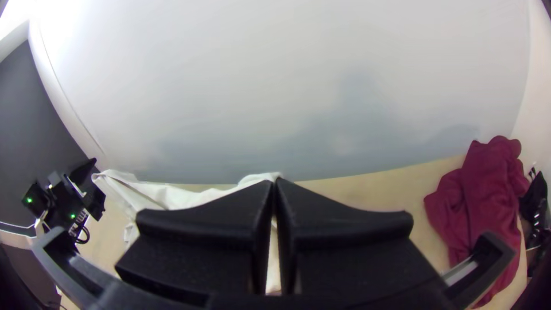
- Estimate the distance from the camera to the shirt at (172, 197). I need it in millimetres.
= 306
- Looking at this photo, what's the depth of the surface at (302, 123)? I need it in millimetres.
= 421
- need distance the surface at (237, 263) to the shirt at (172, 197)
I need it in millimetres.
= 337
